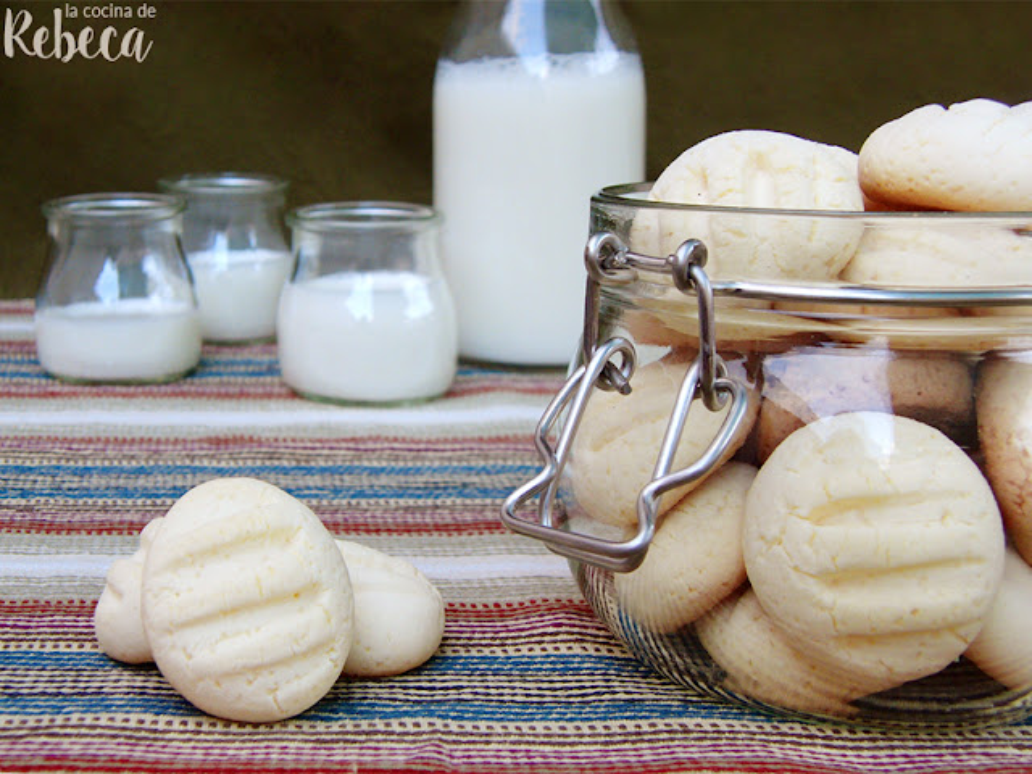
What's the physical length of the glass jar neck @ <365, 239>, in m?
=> around 0.046 meters
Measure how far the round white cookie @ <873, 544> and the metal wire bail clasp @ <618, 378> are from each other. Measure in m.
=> around 0.065 meters
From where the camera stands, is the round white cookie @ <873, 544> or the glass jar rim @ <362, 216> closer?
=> the round white cookie
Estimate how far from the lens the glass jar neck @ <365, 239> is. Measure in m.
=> around 0.630 meters
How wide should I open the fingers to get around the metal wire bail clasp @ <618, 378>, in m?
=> around 0.035 meters
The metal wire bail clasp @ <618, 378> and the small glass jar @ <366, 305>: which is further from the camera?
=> the small glass jar
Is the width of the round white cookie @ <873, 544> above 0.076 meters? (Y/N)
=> N
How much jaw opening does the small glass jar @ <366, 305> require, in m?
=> around 0.064 meters
